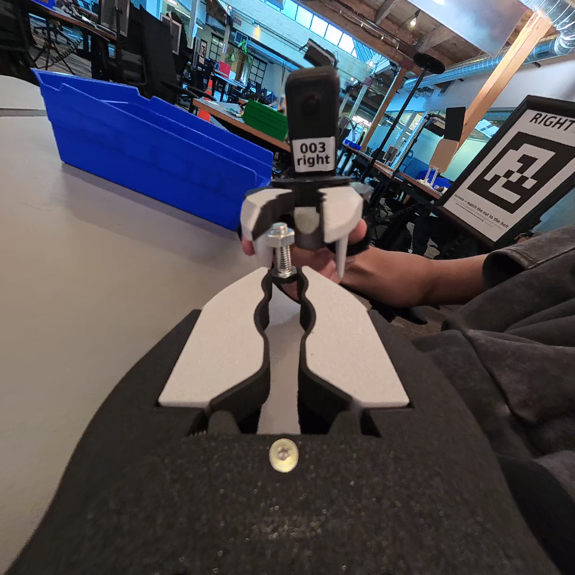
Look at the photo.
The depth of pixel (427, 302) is 41.0 cm.
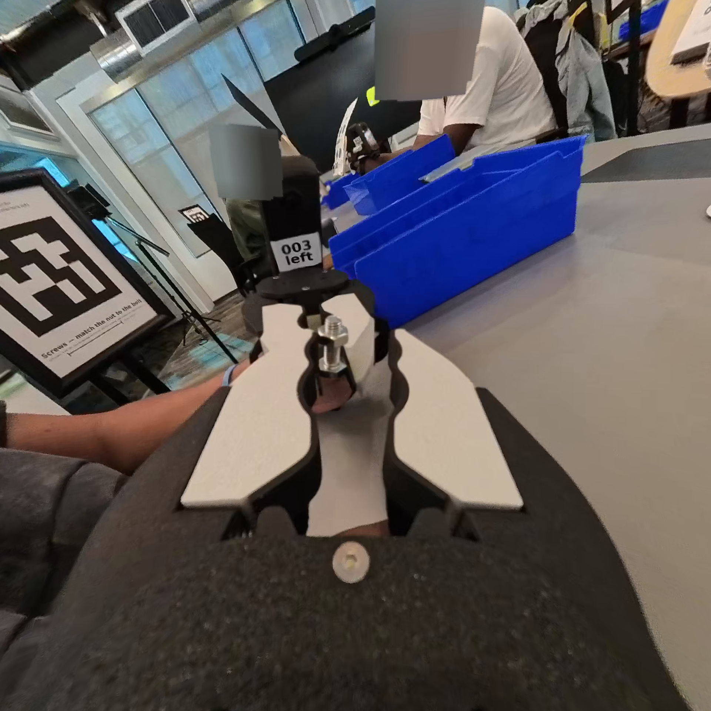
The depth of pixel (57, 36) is 306.7 cm.
